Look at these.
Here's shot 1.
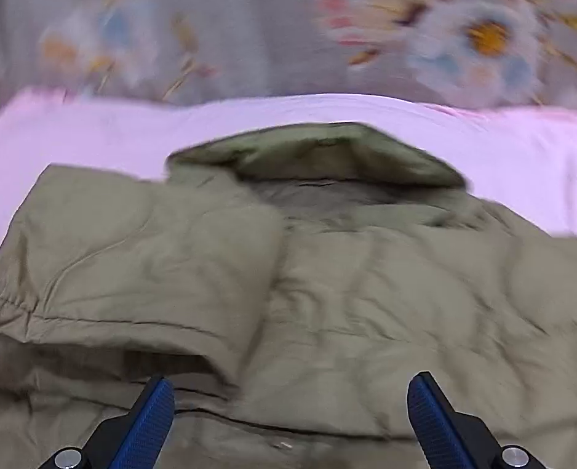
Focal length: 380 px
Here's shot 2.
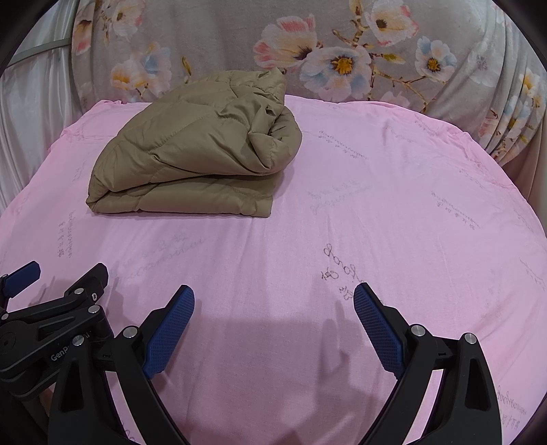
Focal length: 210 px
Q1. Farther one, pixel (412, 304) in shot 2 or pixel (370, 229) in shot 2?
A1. Pixel (370, 229) in shot 2

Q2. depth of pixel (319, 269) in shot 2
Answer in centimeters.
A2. 16.6 centimeters

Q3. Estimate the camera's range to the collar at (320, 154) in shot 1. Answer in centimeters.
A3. 35.1 centimeters

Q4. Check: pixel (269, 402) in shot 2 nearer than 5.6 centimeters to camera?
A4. No

